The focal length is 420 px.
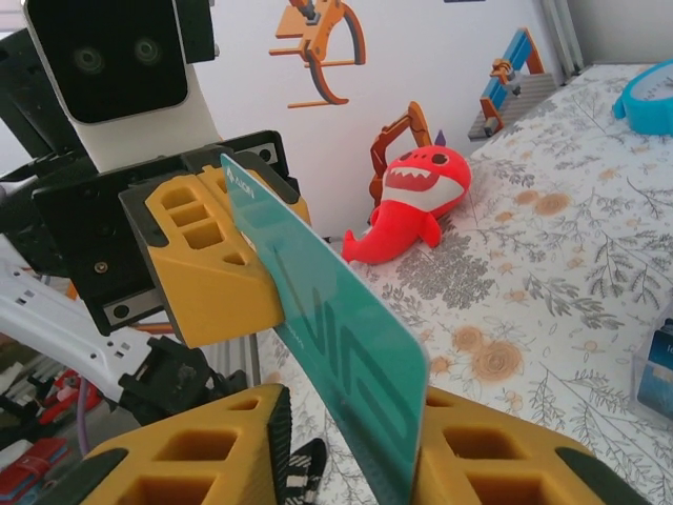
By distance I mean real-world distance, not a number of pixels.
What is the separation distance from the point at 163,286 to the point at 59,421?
2.984 feet

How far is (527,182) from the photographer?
1.805 feet

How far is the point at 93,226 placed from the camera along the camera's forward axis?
6.02 inches

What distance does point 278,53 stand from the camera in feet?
2.10

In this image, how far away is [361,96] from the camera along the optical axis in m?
0.70

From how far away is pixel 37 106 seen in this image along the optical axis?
194 mm

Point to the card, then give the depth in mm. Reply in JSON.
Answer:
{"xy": [326, 337], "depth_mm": 86}

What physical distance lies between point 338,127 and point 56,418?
2.535 ft

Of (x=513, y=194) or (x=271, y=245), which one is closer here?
(x=271, y=245)

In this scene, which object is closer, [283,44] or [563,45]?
[283,44]

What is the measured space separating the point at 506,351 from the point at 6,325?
467mm

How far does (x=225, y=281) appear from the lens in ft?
0.37

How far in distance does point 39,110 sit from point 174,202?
0.12 metres

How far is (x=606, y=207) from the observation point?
0.44m

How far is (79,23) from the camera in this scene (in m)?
0.13

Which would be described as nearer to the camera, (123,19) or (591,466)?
(591,466)

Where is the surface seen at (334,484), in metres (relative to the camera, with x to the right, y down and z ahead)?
(-0.002, 0.214, 0.378)

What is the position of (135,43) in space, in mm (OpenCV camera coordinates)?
(-68, -70, 138)
